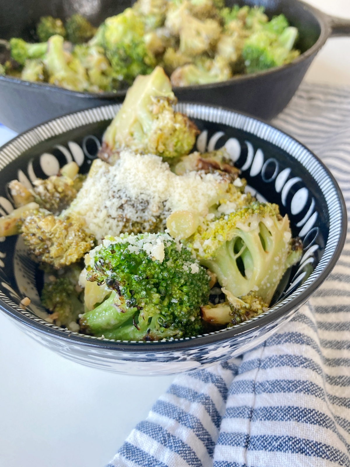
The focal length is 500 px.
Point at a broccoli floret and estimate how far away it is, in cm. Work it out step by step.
Location: (146, 288)
Edges: (87, 279), (207, 294)
Span in the image = √((207 − 87)² + (294 − 279)²) = 121 px
Real span ≈ 4.6 cm
Depth = focal length × real span ÷ span in the image = 500 × 4.6 ÷ 121 = 19.0 cm
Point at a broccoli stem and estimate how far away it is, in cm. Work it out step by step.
Location: (106, 316)
Edges: (81, 327), (135, 308)
Span in the image = √((135 − 81)² + (327 − 308)²) = 57 px
Real span ≈ 2.3 cm
Depth = focal length × real span ÷ span in the image = 500 × 2.3 ÷ 57 = 20.2 cm
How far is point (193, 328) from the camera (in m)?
0.191
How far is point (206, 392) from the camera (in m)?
0.208
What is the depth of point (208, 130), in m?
0.261
